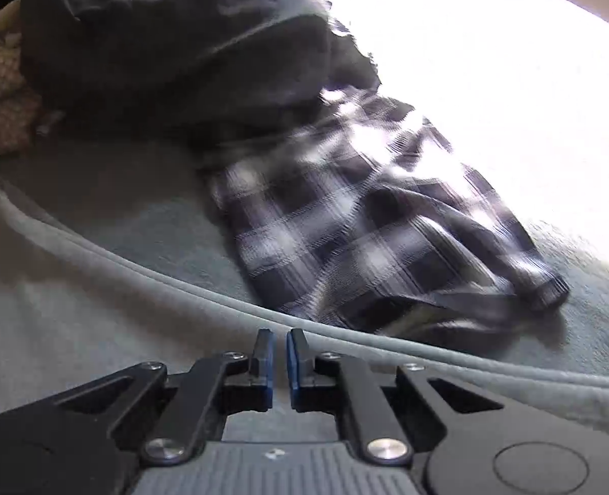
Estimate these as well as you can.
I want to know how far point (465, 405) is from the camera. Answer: 7.5 cm
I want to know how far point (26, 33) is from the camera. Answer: 25.2 cm
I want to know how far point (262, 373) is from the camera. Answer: 9.7 cm
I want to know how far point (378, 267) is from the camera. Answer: 23.0 cm
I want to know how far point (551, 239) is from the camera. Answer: 26.1 cm
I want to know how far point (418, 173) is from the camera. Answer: 29.1 cm
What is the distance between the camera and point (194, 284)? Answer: 23.3 cm
